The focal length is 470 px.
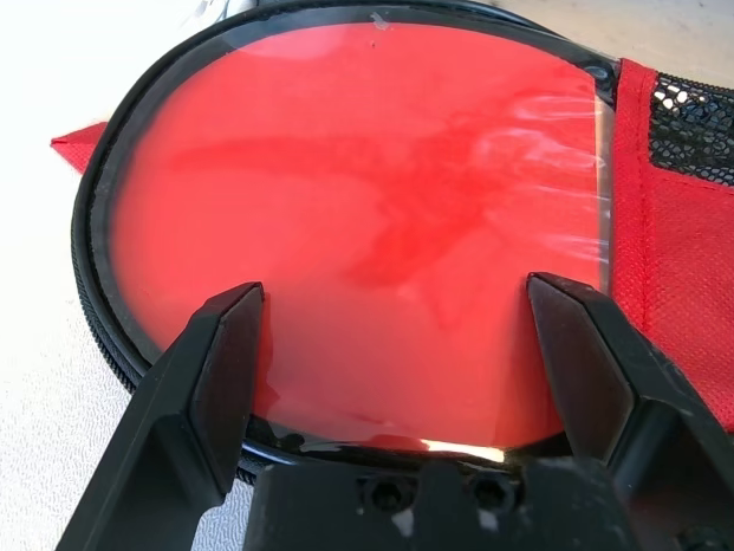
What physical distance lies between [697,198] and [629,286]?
4.3cm

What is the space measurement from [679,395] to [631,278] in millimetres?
58

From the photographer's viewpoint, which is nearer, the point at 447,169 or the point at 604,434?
the point at 604,434

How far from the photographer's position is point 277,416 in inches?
4.40

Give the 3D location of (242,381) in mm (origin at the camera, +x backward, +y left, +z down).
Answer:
(-101, 27, 23)

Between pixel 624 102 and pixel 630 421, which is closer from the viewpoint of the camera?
pixel 630 421

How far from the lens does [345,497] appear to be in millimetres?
58

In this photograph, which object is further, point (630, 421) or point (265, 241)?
point (265, 241)

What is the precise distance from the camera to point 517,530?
0.177 feet

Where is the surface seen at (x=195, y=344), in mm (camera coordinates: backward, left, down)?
(-89, 33, 13)

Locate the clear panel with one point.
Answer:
(340,170)

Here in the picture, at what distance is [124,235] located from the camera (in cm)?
13.1

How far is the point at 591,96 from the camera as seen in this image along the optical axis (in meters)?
0.157

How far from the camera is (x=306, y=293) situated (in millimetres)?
126

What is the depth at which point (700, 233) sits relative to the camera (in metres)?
0.134

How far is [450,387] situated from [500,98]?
10.1 centimetres

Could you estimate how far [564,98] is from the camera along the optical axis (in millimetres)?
157
